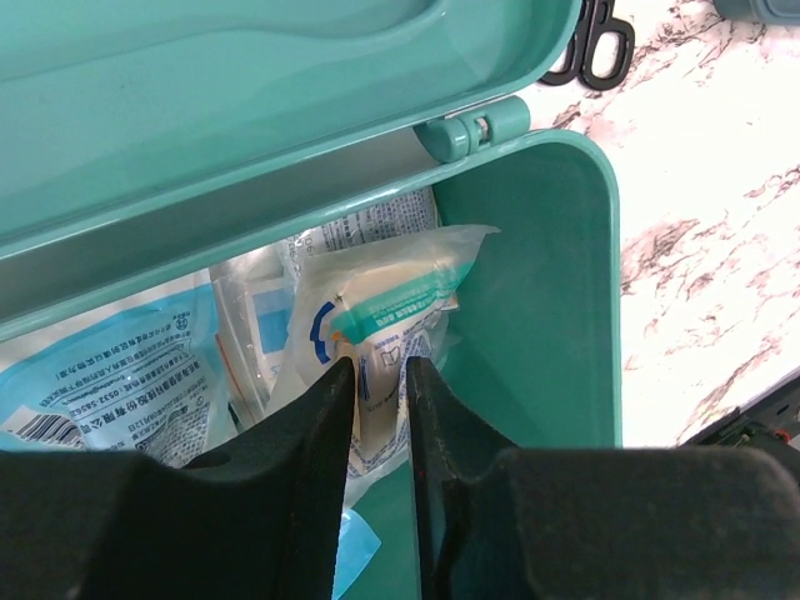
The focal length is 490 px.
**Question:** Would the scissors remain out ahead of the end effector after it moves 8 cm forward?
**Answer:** yes

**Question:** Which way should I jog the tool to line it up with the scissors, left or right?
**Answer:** right

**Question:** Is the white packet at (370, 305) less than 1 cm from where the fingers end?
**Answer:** no

